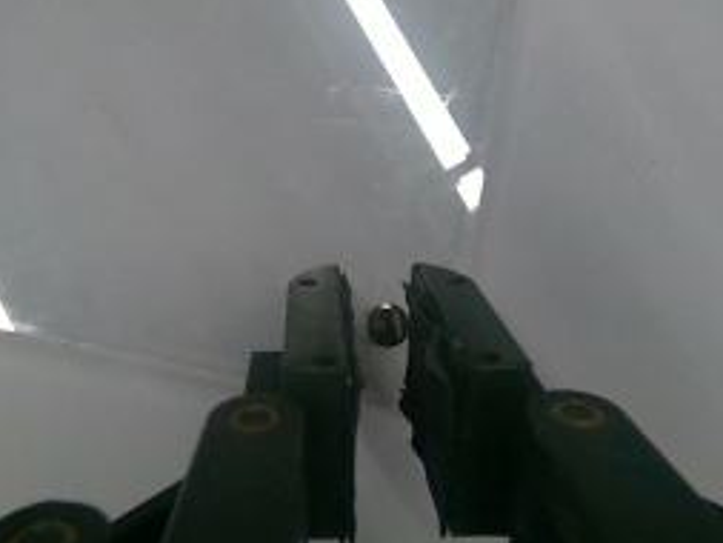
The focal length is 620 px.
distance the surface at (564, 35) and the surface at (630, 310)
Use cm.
Approximately 6.0cm.
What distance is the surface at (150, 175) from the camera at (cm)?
Approximately 11.9cm.
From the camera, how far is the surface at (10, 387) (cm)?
Approximately 11.3cm.
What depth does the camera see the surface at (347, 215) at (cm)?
Approximately 12.5cm.
